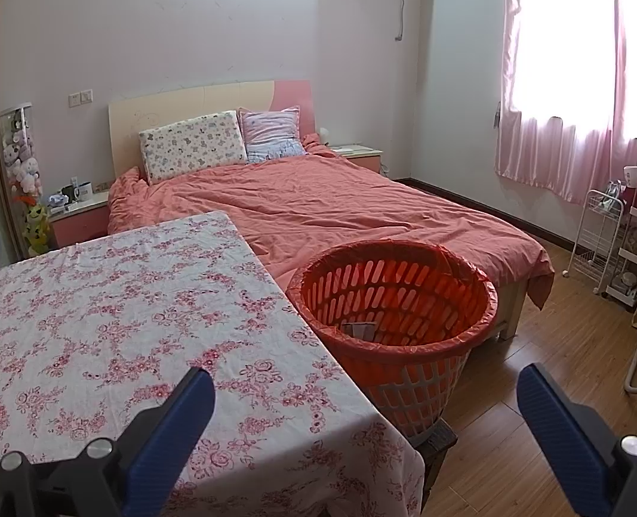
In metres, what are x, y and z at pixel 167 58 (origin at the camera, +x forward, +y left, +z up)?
(2.097, 1.075, 1.357)

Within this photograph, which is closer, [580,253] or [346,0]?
[580,253]

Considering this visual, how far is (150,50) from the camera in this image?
79.20 inches

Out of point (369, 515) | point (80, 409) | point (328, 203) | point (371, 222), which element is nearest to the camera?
point (80, 409)

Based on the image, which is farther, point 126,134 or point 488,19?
point 488,19

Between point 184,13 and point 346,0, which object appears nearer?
point 184,13

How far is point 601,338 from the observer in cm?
134.0

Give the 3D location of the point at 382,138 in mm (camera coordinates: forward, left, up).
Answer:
(3196, -562, 1106)

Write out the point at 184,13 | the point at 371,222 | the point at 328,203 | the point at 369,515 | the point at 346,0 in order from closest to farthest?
the point at 369,515
the point at 371,222
the point at 328,203
the point at 184,13
the point at 346,0

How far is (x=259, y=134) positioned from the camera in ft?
7.899

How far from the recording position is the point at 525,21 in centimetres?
195.3

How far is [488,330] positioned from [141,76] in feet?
8.382

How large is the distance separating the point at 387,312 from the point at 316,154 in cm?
199.5

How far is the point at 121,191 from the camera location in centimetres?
187.2

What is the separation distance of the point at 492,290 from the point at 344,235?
0.838 m

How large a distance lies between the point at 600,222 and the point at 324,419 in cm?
243.0

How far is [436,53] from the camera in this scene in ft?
9.300

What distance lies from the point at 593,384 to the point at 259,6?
3061mm

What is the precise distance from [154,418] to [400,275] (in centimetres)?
56.1

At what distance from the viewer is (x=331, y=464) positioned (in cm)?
28.4

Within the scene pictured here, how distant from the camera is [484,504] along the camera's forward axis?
781mm

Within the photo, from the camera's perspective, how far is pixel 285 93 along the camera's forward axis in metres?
2.542

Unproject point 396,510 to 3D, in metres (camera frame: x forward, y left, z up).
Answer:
(0.300, -0.071, -0.253)
